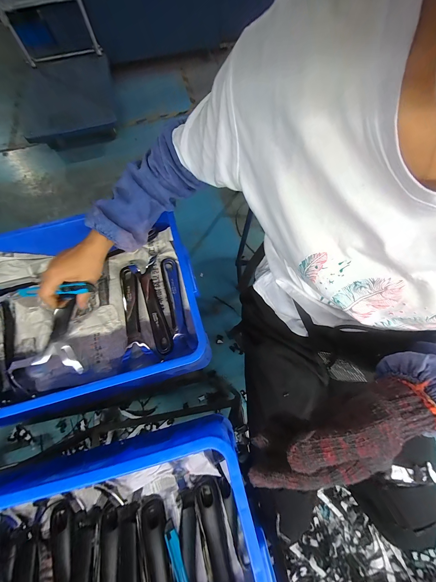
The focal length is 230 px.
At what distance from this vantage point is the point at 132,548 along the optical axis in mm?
385

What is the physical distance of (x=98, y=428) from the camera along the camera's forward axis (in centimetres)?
85.5

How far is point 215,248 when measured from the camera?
1.264 m

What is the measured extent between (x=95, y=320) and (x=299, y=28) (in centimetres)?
50.5

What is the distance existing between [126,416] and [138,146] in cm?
161.9

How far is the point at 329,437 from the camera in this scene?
208 millimetres

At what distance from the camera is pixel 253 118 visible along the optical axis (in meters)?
0.206

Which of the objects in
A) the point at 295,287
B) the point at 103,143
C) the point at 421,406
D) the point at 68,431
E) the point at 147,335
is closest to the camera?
the point at 421,406

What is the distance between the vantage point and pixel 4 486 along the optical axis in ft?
1.240

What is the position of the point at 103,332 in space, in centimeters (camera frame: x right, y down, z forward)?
(-22.9, 8.3, 46.8)

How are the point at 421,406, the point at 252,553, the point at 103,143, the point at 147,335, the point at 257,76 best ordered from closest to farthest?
the point at 257,76 → the point at 421,406 → the point at 252,553 → the point at 147,335 → the point at 103,143

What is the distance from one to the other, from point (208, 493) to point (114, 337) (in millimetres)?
318

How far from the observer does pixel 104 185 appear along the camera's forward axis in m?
1.381

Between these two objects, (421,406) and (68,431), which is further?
(68,431)

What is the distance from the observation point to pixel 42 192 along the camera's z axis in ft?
4.590

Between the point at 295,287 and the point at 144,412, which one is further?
the point at 144,412

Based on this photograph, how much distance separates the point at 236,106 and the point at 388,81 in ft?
0.405

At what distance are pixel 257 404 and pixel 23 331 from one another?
1.626 feet

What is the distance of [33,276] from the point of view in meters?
0.536

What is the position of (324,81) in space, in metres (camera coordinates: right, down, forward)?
(0.075, -0.147, 0.158)

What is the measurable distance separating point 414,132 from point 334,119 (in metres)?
0.052

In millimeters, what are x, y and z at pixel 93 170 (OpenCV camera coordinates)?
(-794, -773, 1463)
